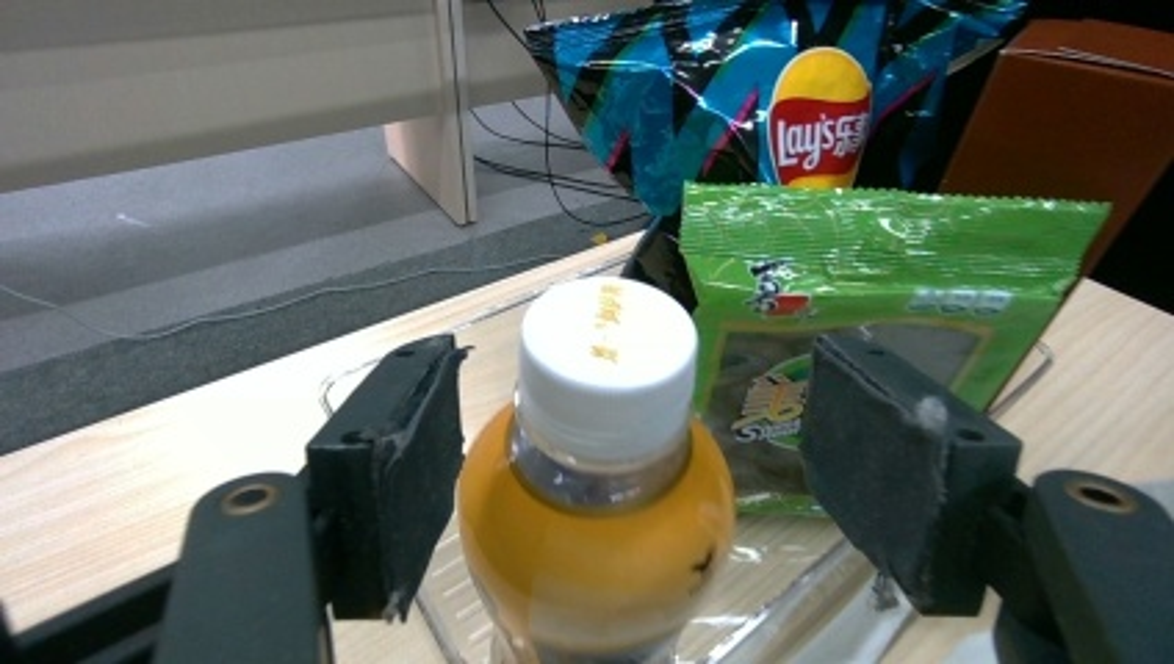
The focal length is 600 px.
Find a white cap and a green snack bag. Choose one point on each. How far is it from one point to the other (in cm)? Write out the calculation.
White cap: pixel (610, 333), depth ~ 9.9 cm
Green snack bag: pixel (940, 272), depth ~ 17.7 cm
Gap across the image ~ 10.2 cm
Depth gap = 17.7 - 9.9 = 7.8 cm
Total distance = sqrt(gap across the image**2 + depth gap**2) = sqrt(10.2**2 + 7.8**2) = 12.8 cm
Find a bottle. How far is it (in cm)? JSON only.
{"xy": [593, 485], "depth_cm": 10.3}
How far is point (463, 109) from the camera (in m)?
1.475
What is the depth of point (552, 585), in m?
0.107
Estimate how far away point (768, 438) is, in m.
0.226
